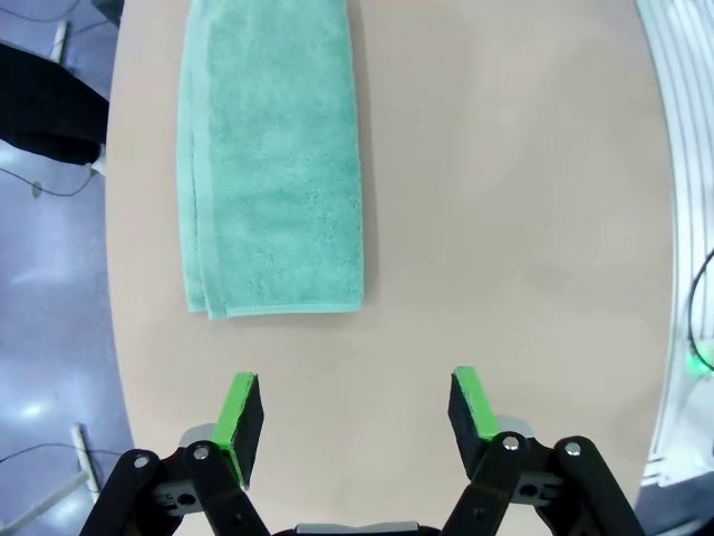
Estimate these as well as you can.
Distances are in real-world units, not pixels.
need distance the point at (x=237, y=122) to the point at (x=81, y=303)
1.514 m
I'm trying to figure out if the towel at (x=273, y=158) or the point at (x=81, y=303) is closer to the camera. Which?
The towel at (x=273, y=158)
I need the actual distance from the point at (x=86, y=500) to the towel at (x=273, y=158), not the on-screen one.
2.240 m
Does the gap between the lens and the point at (x=582, y=199) exceed 0.2 m? (Y/N)
Y
